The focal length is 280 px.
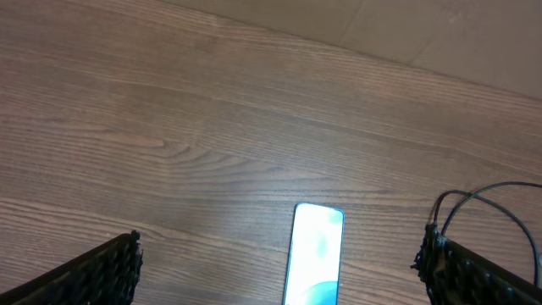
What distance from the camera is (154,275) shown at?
366 millimetres

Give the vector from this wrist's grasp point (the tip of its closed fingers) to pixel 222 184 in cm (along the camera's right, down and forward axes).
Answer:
(-7.4, 1.3, 32.0)

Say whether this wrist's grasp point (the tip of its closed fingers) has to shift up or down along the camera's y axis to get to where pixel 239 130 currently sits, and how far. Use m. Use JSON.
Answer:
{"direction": "up", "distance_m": 0.071}

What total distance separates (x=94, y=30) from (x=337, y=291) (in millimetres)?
567

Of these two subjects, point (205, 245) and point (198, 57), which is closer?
point (205, 245)

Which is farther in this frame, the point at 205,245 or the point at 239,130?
the point at 239,130

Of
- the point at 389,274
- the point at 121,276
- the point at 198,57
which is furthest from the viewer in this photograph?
the point at 198,57

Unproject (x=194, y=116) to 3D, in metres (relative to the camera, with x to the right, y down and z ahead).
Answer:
(-0.124, -0.058, 0.441)

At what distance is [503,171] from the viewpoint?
0.495m

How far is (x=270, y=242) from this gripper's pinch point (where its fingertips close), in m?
0.320

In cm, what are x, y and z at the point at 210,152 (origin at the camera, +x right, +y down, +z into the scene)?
(-9.5, 0.0, 42.7)

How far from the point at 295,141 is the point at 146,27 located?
32.6 centimetres

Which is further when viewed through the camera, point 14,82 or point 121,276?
point 14,82

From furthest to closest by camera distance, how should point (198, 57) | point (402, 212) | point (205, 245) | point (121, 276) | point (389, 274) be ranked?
point (198, 57), point (402, 212), point (389, 274), point (205, 245), point (121, 276)

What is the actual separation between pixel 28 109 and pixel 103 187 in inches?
6.61

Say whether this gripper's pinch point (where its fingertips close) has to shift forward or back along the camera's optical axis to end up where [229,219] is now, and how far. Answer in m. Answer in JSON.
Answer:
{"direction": "forward", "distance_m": 0.306}

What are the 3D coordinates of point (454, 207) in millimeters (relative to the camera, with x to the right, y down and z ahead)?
(308, 91, 460)

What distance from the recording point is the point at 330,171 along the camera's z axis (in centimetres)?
44.7

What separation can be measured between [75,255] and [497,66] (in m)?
0.746

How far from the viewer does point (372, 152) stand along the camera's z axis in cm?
46.8

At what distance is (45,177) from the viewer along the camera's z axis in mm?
380

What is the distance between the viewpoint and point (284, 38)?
1.678 feet

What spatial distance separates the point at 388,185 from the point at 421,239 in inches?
3.81

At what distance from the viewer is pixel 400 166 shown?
0.468m

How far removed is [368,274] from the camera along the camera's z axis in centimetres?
40.8

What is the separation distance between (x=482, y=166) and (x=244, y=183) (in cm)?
42.9

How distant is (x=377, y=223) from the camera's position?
433 mm
